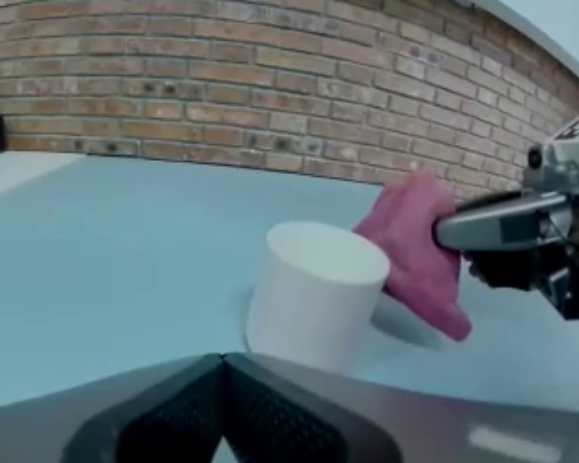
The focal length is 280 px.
* **camera range to the round white ceramic mug located at (314, 297):** 164 millimetres
* **less depth (the spot at pixel (49, 361) vs the spot at pixel (161, 282)):** the spot at pixel (49, 361)
* **distance from camera to the spot at pixel (202, 267):** 293 millimetres
